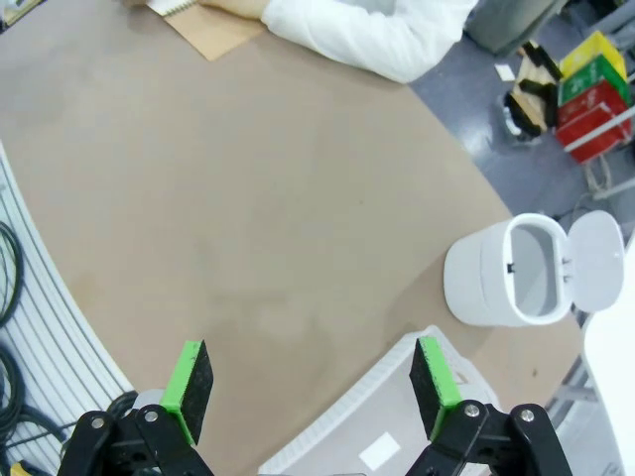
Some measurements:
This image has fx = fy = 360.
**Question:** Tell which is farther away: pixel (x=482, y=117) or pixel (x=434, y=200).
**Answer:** Pixel (x=482, y=117).

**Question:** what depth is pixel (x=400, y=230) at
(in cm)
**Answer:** 49.4 cm.

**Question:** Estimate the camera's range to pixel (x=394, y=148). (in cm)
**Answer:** 51.7 cm.

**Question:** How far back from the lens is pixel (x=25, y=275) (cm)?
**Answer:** 50.1 cm.

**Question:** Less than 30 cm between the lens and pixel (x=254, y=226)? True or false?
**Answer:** False.

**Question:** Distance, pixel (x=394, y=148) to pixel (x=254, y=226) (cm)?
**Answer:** 23.8 cm.

